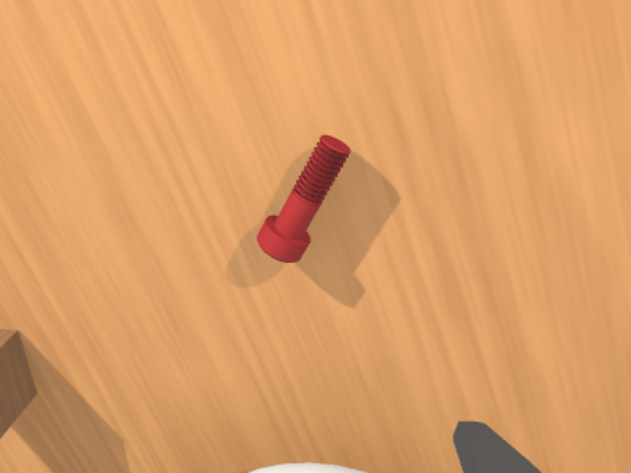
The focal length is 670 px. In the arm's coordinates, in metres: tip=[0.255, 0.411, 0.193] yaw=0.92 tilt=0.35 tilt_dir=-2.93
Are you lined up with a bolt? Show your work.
Bolt: pixel (303, 202)
Going straight down, the gripper lands at: (281, 185)
Error right in the image ≈ 0.009 m
Error up in the image ≈ -0.001 m
Image right, in the arm's axes = (cos(yaw), sin(yaw)) = (cos(0.92), sin(0.92)) = (0.606, 0.796)
Image up, in the arm's axes = (-sin(yaw), cos(yaw)) = (-0.796, 0.606)
Move = error right × image right + error up × image up = 0.009 × (0.606, 0.796) + (-0.001) × (-0.796, 0.606) = (0.006, 0.007) m
Target = tip + move = (0.255, 0.411) + (0.006, 0.007) = (0.261, 0.418) m
Distance to move = √(0.006² + 0.007²) = 0.009 m
Lined up (within 0.02 m)? 0.009 < 0.02, so yes
